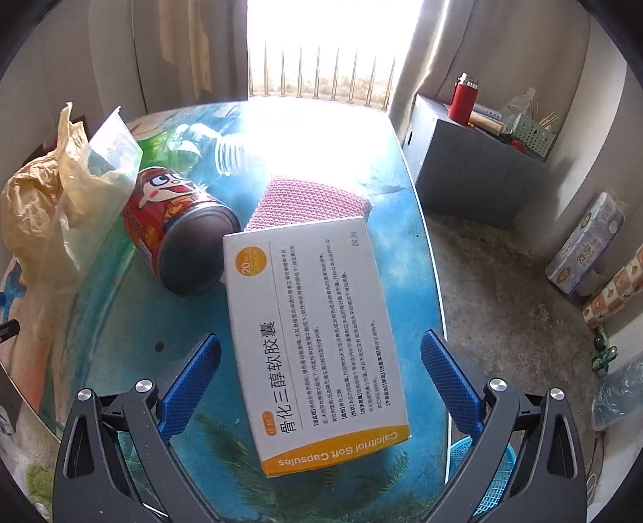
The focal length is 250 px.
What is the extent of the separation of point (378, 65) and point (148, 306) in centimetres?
214.0

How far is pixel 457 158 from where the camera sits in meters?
0.730

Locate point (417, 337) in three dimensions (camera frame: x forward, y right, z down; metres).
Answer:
(0.158, 0.068, 0.050)

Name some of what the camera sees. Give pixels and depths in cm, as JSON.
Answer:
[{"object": "pink cloth", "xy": [310, 201], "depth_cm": 17.7}, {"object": "red cartoon can", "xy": [177, 229], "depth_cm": 12.0}]

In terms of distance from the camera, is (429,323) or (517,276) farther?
(517,276)

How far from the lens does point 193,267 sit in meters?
0.140

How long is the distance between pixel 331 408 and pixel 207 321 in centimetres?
10.4

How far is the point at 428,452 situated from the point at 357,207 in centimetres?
18.0

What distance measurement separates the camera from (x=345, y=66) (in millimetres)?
1503

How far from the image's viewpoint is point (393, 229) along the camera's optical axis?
0.215 metres

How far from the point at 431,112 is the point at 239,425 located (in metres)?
0.966

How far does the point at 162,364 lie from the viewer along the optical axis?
133 mm

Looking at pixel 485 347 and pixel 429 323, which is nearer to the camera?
pixel 429 323

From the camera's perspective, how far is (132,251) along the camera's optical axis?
0.603 feet

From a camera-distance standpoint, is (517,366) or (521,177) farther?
(521,177)

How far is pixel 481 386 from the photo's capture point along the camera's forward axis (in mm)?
67

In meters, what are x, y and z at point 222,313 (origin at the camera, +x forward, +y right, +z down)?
(0.159, -0.067, 0.033)

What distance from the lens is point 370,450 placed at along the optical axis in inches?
3.56
